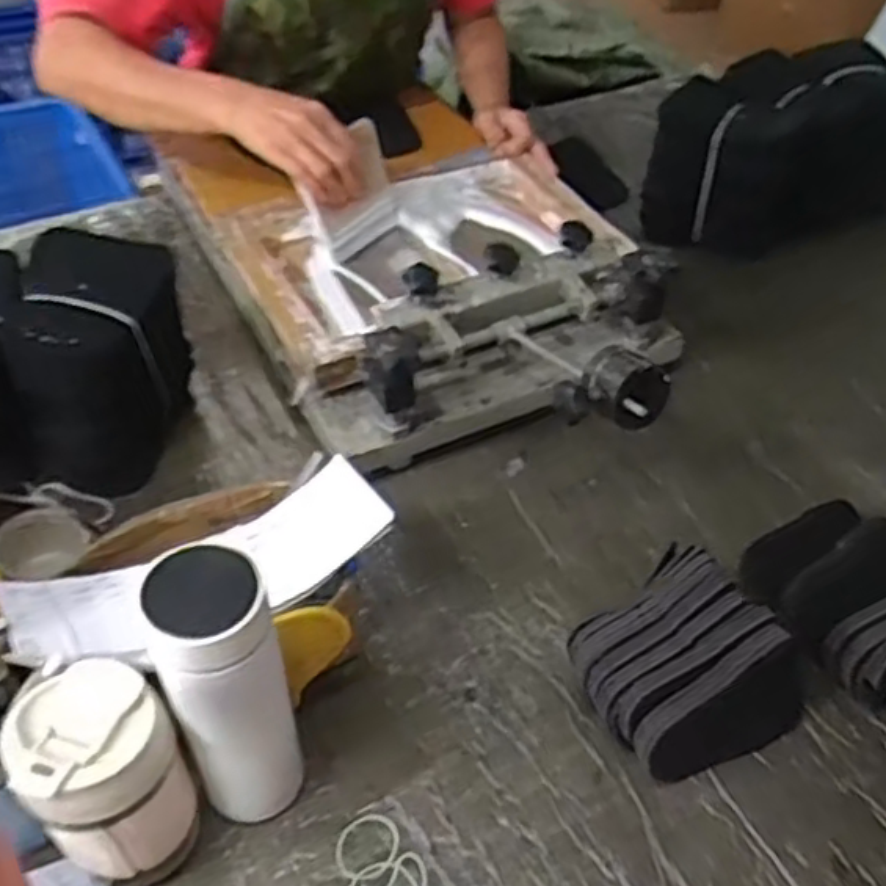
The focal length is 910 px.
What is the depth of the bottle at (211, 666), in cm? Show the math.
Edges: (187, 545), (265, 822)
True size: about 17.3 cm
Size in pixels = sqrt((265 - 187)^2 + (822 - 545)^2) = 288 px
Depth = focal length * true size / size in pixels = 910 * 17.3 / 288 = 54.7 cm
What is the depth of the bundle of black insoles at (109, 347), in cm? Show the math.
Edges: (71, 228), (120, 497)
True size: about 23.4 cm
Size in pixels = sqrt((120 - 71)^2 + (497 - 228)^2) = 273 px
Depth = focal length * true size / size in pixels = 910 * 23.4 / 273 = 78.0 cm
